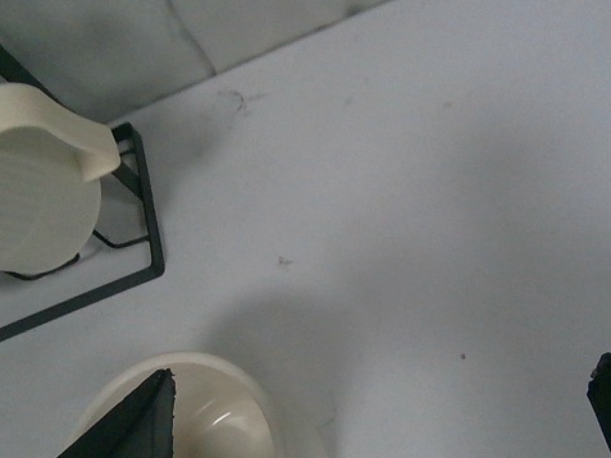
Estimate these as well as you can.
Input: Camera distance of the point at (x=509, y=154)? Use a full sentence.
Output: The distance between the lens and the point at (x=509, y=154) is 12.1 inches.
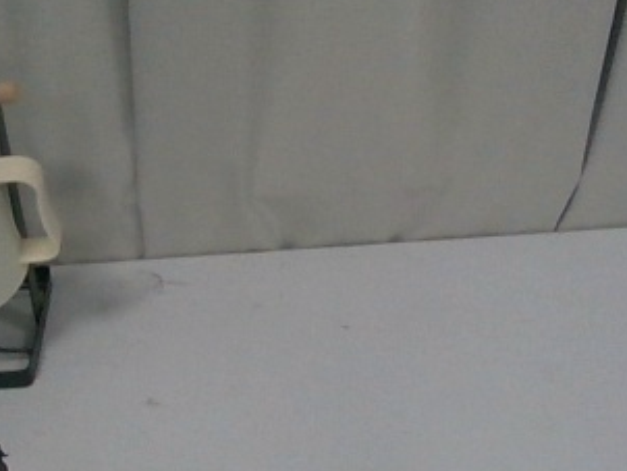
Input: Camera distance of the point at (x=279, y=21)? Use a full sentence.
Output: The distance between the lens and the point at (x=279, y=21) is 21.3 inches.
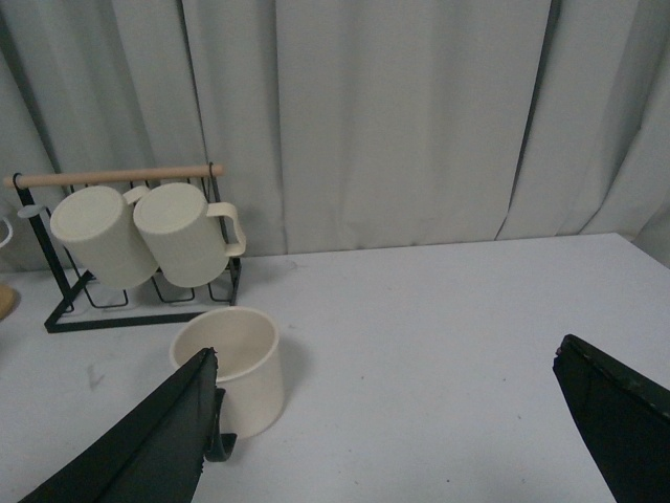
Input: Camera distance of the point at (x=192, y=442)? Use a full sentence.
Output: The distance between the lens and the point at (x=192, y=442) is 3.3 inches.
